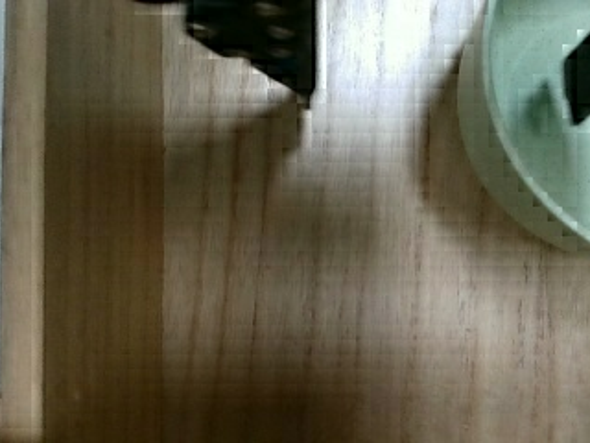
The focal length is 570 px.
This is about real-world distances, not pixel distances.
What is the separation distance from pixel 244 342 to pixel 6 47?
0.119m

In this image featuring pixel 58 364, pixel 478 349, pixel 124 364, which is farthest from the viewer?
pixel 478 349

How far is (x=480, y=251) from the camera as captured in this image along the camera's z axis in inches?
7.69

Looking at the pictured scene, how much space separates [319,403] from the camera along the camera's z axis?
195 mm

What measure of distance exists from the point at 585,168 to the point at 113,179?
154 millimetres

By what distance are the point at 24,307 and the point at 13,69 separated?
46mm

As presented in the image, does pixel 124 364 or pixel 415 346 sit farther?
pixel 415 346

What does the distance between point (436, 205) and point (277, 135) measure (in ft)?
0.199

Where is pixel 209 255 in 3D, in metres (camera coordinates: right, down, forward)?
(-0.030, 0.012, 0.199)

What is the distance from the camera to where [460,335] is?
19.4 centimetres

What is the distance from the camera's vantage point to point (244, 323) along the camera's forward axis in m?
0.198

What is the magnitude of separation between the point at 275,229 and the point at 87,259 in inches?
2.97

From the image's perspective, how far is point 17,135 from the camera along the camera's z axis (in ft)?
0.372

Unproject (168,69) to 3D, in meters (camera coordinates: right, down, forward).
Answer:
(-0.044, -0.053, 0.202)

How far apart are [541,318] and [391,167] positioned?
0.073 m

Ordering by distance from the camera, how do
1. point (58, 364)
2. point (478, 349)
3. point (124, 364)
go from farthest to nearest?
point (478, 349)
point (124, 364)
point (58, 364)

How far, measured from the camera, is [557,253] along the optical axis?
0.635ft

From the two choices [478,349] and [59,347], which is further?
[478,349]

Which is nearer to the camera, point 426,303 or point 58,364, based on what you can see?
point 58,364

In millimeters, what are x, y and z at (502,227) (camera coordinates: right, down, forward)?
(72, 2, 195)

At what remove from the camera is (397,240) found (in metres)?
0.197

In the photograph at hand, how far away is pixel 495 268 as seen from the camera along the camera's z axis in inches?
7.66

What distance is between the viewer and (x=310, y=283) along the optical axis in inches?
7.77
